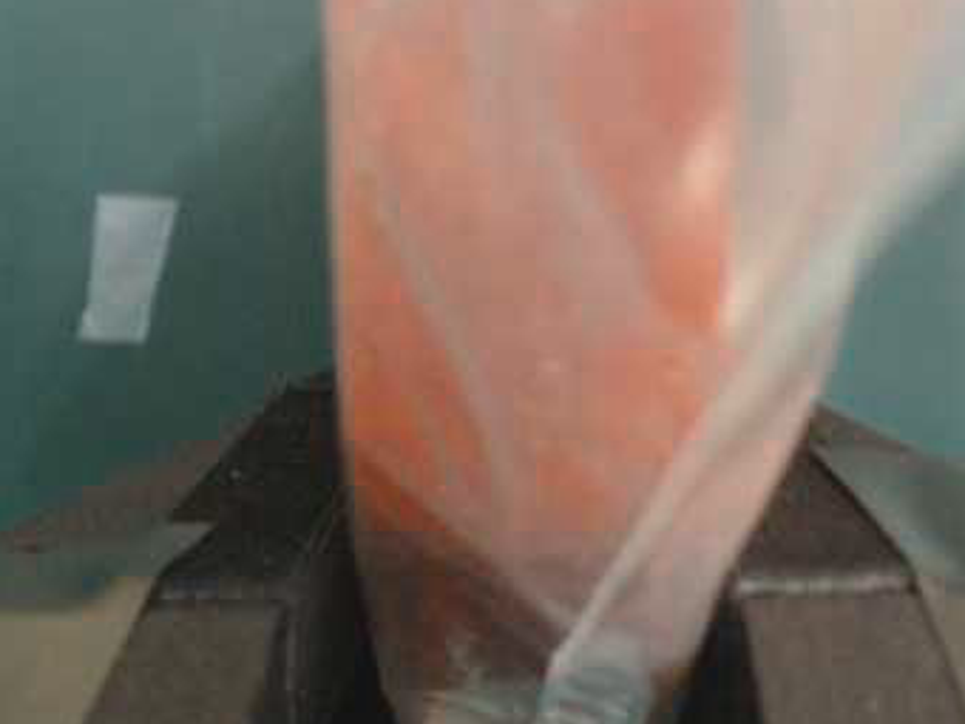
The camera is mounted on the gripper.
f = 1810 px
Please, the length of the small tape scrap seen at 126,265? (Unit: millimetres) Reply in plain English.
The true length of the small tape scrap seen at 126,265, not its pixel size, is 13mm.
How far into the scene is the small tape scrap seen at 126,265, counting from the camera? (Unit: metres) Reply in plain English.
The small tape scrap seen at 126,265 sits 0.156m from the camera.
